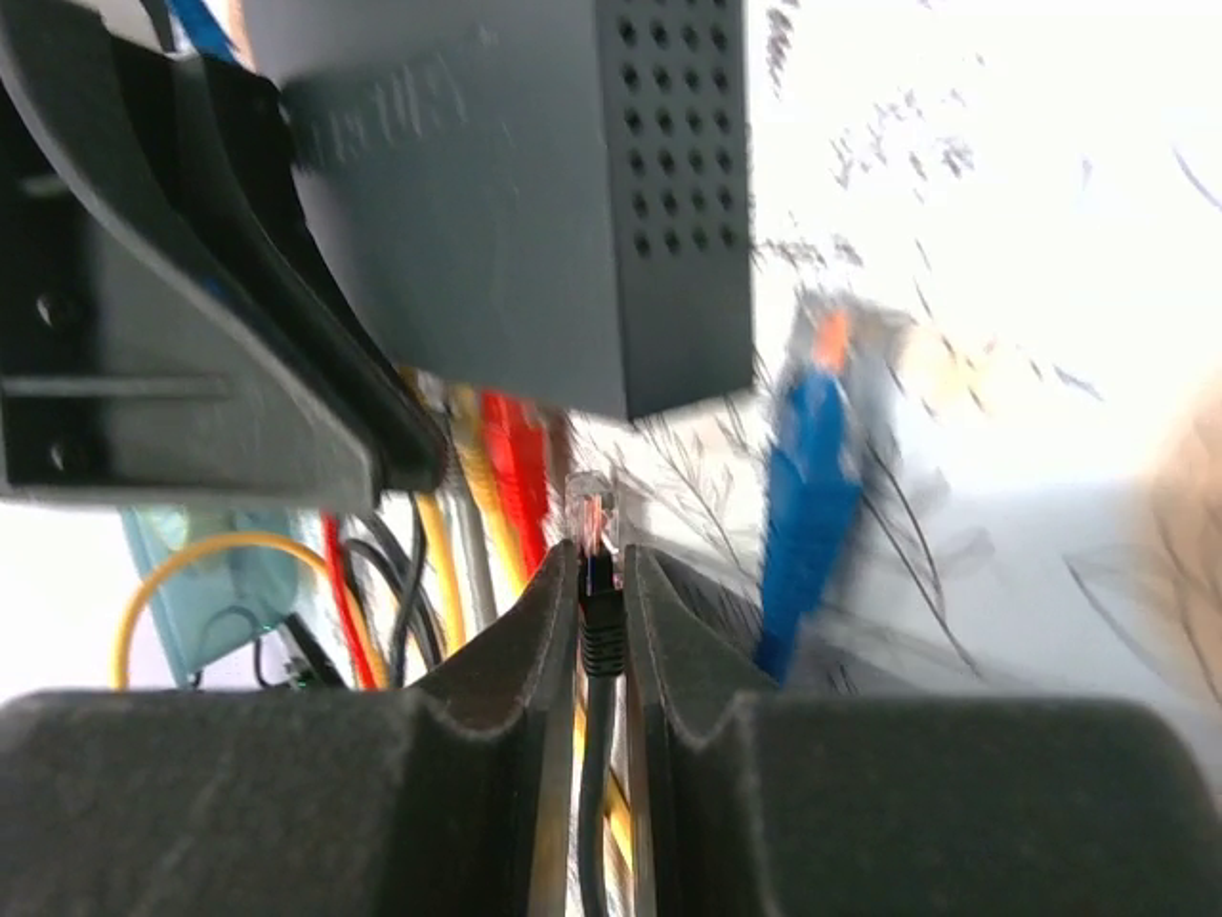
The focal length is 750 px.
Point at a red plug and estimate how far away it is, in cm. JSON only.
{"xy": [516, 434], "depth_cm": 15.3}
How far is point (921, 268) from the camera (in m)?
0.088
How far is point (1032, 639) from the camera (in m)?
0.088
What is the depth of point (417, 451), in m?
0.149
